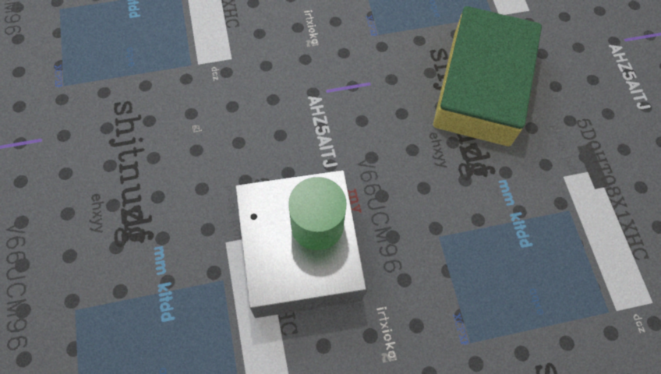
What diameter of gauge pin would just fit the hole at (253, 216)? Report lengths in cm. about 0.6 centimeters
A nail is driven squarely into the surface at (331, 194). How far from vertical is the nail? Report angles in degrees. about 0 degrees
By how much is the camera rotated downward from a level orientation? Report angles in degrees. about 67 degrees
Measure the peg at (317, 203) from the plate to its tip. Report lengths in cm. about 4.2 centimeters
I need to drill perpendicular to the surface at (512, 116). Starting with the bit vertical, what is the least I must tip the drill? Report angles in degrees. about 0 degrees
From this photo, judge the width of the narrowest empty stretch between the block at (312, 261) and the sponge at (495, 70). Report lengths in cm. about 9.7 centimeters
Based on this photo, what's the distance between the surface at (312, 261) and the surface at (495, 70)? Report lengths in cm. about 21.7 centimeters
